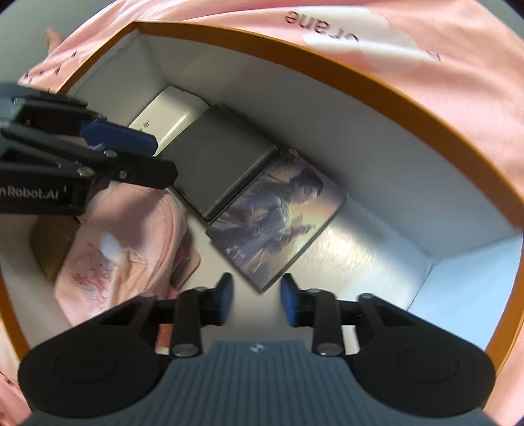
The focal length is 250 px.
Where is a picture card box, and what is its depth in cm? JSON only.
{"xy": [278, 216], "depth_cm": 16.1}
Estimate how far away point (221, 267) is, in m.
0.180
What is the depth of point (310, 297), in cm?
9.7
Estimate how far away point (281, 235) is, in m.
0.158
